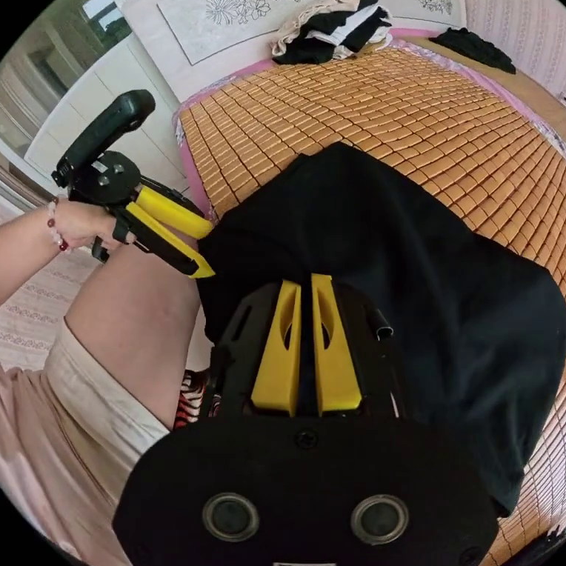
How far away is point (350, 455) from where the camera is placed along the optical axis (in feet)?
0.129

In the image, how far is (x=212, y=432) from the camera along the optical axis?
4.7cm

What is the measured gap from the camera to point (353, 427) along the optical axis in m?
0.045

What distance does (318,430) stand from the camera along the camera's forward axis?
46 mm

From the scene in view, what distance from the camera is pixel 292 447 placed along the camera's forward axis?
0.142 feet

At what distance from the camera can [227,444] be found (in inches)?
1.75

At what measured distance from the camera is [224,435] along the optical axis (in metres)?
0.047

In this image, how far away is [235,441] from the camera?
4.5cm
